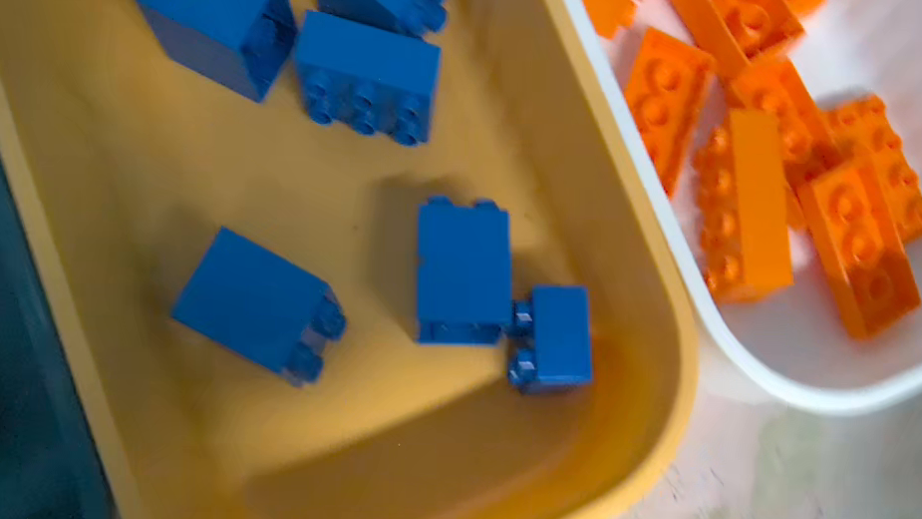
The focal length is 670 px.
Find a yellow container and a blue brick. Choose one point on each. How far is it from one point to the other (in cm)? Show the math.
Yellow container: pixel (321, 509), depth ≈ 23.2 cm
Blue brick: pixel (215, 1), depth ≈ 22.4 cm
Gap in the image plane ≈ 16.3 cm
Depth gap = 23.2 - 22.4 = 0.8 cm
Straight-line distance = sqrt(gap in the image plane^2 + depth gap^2) = sqrt(16.3^2 + 0.8^2) = 16.3 cm
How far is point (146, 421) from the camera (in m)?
0.192
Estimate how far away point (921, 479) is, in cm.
28.4
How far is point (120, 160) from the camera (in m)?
0.236
